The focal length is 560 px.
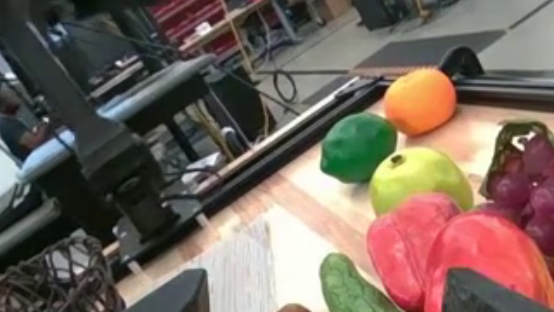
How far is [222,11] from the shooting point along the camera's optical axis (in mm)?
5066

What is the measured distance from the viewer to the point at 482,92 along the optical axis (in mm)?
590

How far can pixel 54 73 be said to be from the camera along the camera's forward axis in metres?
0.684

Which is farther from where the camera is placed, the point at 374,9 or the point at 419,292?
the point at 374,9

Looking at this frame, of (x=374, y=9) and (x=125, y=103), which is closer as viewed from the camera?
(x=125, y=103)

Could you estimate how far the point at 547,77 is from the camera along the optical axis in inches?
20.88

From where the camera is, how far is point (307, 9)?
5243mm

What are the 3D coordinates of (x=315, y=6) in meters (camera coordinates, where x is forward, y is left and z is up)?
(5.229, -0.352, 1.345)

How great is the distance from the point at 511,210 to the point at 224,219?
0.445 meters

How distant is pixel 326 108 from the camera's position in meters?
0.822

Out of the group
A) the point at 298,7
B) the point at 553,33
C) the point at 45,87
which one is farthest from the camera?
the point at 298,7

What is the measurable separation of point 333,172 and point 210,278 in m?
0.167

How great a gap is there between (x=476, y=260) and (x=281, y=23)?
16.941 feet

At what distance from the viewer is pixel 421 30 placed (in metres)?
4.273

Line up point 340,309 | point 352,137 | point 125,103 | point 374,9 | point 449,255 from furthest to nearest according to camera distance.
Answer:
point 374,9
point 125,103
point 352,137
point 340,309
point 449,255

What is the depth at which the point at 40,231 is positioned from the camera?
1.104 m

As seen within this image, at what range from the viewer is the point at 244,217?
67.5 cm

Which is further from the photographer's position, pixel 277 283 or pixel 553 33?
pixel 553 33

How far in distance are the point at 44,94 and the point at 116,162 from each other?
0.385 feet

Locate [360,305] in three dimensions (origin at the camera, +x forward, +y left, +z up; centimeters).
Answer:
(33.8, -5.1, -9.1)

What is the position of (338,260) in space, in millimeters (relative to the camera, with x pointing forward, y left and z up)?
(375, -41, -71)

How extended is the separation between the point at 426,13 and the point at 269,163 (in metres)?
4.125

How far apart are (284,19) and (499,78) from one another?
4788 mm
